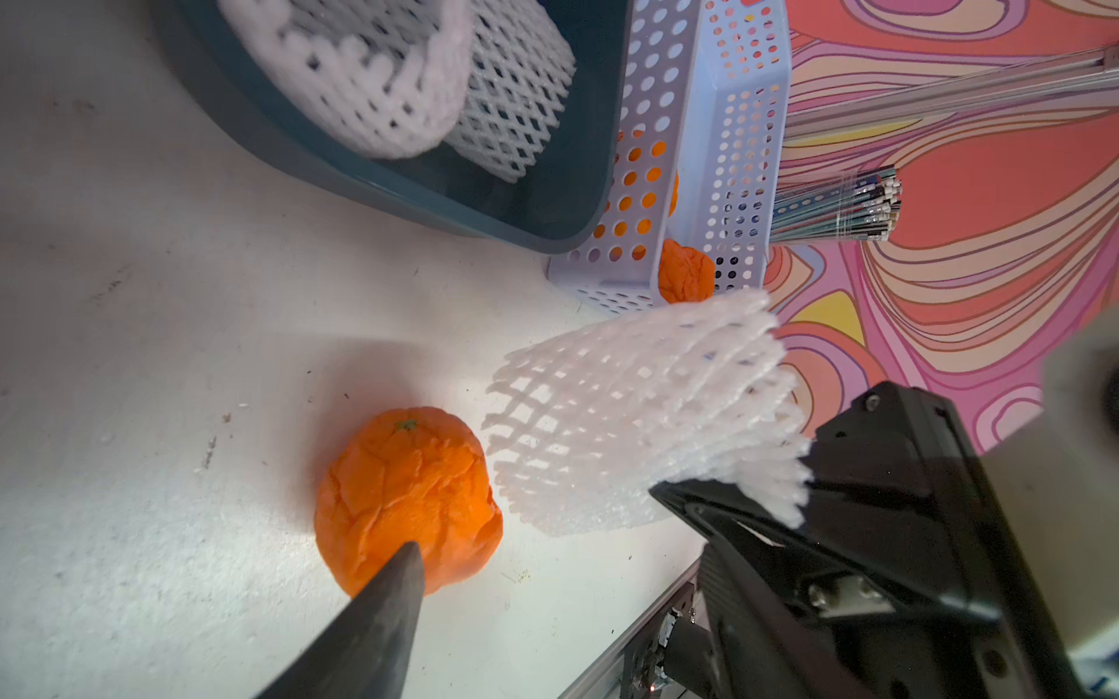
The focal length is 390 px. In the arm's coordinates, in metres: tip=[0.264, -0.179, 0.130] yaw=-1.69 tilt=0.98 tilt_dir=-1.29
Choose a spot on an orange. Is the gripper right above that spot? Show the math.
Orange: pixel (405, 489)
Going straight down, the gripper lands at: (389, 476)
Offset right in the picture: about 0.002 m
Offset up in the picture: about -0.004 m
Picture right, in the arm's axes = (cos(yaw), sin(yaw)) = (cos(-1.69), sin(-1.69)) = (-0.119, -0.993)
Picture up, in the arm's axes = (-sin(yaw), cos(yaw)) = (0.993, -0.119)
Move = offset right * picture right + offset up * picture up = 0.002 * (-0.119, -0.993) + (-0.004) * (0.993, -0.119) = (-0.004, -0.002) m
Target = tip + move = (0.264, -0.179) + (-0.004, -0.002) = (0.260, -0.181) m
Distance to move = sqrt((-0.004)^2 + (-0.002)^2) = 0.004 m
Lined up (within 0.02 m)? 0.004 < 0.02, so yes
